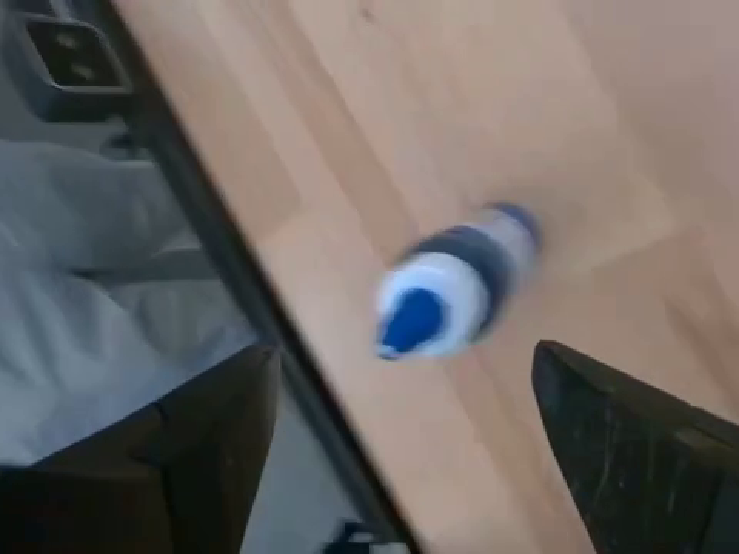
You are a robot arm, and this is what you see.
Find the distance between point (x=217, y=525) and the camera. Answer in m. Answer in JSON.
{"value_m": 0.073}

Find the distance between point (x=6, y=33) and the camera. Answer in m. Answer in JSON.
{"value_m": 0.240}

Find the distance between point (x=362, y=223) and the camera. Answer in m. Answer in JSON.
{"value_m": 0.245}

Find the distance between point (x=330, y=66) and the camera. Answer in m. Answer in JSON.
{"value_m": 0.231}

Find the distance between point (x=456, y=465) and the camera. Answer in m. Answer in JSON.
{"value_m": 0.256}

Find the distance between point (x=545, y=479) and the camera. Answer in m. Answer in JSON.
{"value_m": 0.233}

